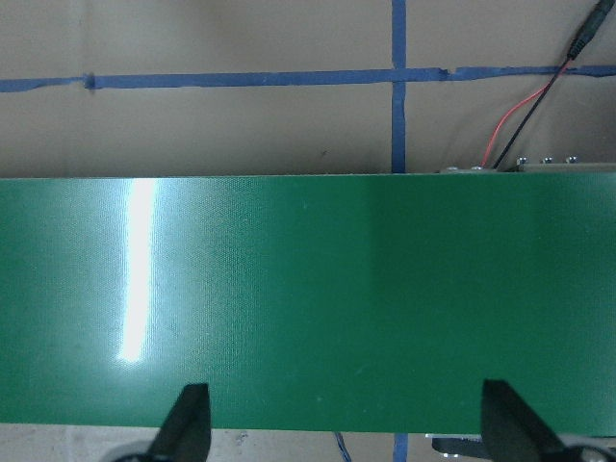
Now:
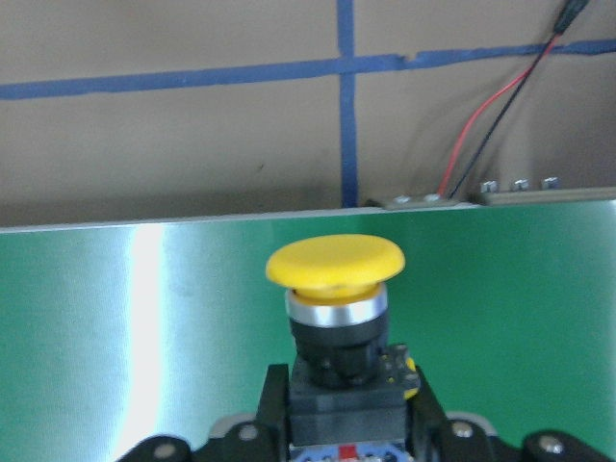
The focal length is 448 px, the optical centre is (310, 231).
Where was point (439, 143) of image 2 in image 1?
[474, 140]
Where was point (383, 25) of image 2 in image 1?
[430, 45]
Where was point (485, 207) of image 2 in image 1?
[523, 173]
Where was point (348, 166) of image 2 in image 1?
[398, 155]
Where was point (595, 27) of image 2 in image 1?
[599, 54]
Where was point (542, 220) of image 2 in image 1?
[567, 184]
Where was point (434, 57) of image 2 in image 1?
[471, 71]
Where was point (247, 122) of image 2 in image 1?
[315, 116]
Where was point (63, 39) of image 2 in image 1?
[167, 43]
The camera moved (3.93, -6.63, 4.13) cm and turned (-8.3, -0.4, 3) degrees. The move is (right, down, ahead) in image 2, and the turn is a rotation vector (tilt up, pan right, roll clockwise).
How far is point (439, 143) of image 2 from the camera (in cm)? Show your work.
Match in image 1: (474, 140)
Lens distortion: small
With the camera's turn undone = (474, 140) rotated by (8.3, 0.4, -3) degrees = (478, 60)
Shift in y = 60 - 143 = -83 px
Pixels from centre = 60 - 231 = -171 px
Depth = (focal length * move down - pixels from centre * move ahead) / shift = (448 * (-6.63) - (-171) * 4.13) / (-83) = (-2970.24 - (-706.23)) / (-83) = -2264.01 / (-83) = 27.3 cm
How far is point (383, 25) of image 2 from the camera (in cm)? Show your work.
Match in image 1: (430, 45)
Lens distortion: small
With the camera's turn undone = (430, 45) rotated by (8.3, 0.4, -3) degrees = (430, -44)
Shift in y = -44 - 25 = -69 px
Pixels from centre = -44 - 231 = -275 px
Depth = (focal length * move down - pixels from centre * move ahead) / shift = (448 * (-6.63) - (-275) * 4.13) / (-69) = (-2970.24 - (-1135.75)) / (-69) = -1834.49 / (-69) = 26.6 cm
